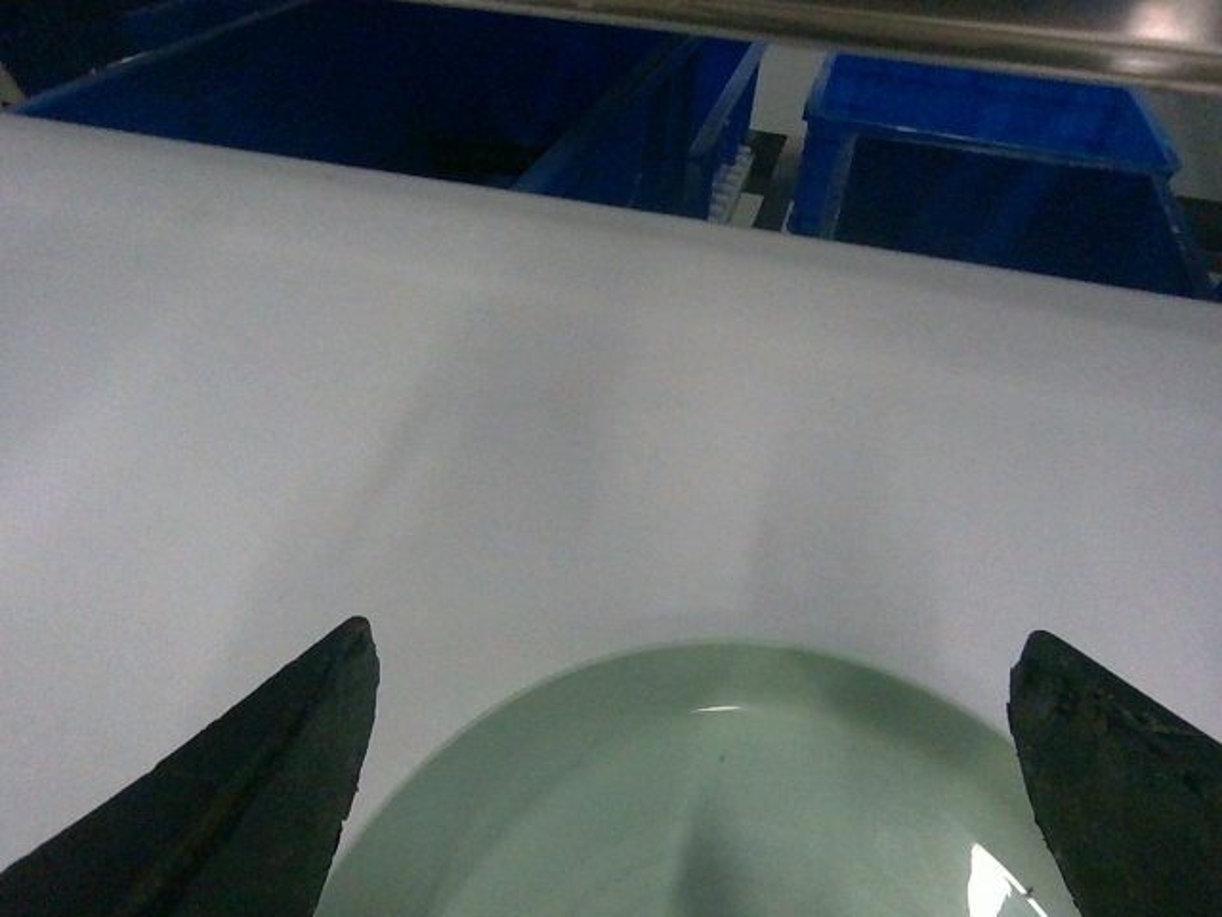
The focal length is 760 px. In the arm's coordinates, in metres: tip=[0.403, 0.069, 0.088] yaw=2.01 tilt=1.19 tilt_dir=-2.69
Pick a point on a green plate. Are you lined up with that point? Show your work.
Green plate: pixel (707, 778)
Spot straight below the gripper: (669, 814)
Offset right in the image ≈ 0.009 m
Offset up in the image ≈ 0.007 m
Image right, in the arm's axes = (cos(yaw), sin(yaw)) = (cos(2.01), sin(2.01)) = (-0.425, 0.905)
Image up, in the arm's axes = (-sin(yaw), cos(yaw)) = (-0.905, -0.425)
Move = offset right × image right + offset up × image up = 0.009 × (-0.425, 0.905) + 0.007 × (-0.905, -0.425) = (-0.010, 0.005) m
Target = tip + move = (0.403, 0.069) + (-0.010, 0.005) = (0.393, 0.074) m
Distance to move = √((-0.010)² + 0.005²) = 0.011 m
Lined up (within 0.02 m)? 0.011 < 0.02, so yes
